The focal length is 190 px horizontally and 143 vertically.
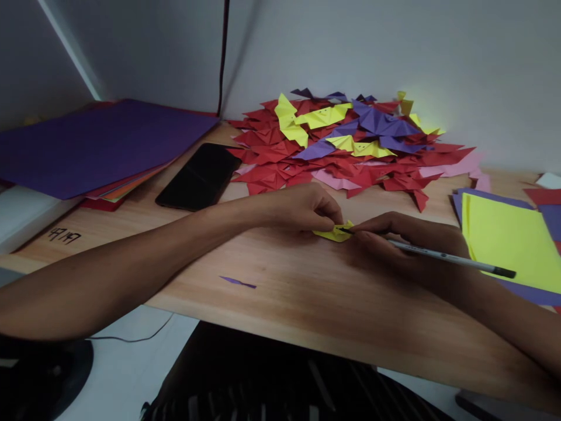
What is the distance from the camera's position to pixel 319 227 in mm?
191

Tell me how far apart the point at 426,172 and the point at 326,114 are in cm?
20.2

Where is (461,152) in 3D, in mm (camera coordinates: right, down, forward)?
(296, -126, 302)

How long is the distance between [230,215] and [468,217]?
31.6 cm

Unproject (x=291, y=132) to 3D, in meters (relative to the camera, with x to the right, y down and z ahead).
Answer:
(0.016, -0.153, 0.276)

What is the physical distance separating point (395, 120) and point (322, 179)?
13.8 cm

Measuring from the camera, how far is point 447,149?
29.9 centimetres

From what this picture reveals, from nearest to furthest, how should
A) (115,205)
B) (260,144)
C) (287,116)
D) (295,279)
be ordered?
(295,279) < (115,205) < (287,116) < (260,144)

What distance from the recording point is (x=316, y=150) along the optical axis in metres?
0.266

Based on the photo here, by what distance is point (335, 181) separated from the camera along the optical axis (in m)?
0.283

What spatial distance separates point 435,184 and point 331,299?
280 mm

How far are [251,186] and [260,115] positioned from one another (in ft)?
0.597

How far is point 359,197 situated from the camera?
0.916ft

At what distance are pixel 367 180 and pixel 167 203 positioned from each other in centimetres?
28.6

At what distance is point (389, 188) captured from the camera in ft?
0.910

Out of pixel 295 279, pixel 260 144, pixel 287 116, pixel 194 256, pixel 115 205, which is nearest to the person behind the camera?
pixel 194 256

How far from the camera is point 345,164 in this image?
28.1 cm

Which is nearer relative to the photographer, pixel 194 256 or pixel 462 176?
pixel 194 256

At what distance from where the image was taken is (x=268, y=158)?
279 millimetres

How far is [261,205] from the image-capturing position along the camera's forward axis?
0.163 meters

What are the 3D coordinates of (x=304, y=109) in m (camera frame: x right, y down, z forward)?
(0.037, -0.203, 0.282)

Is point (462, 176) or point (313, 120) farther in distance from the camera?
point (462, 176)

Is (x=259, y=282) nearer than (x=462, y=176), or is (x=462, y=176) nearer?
(x=259, y=282)
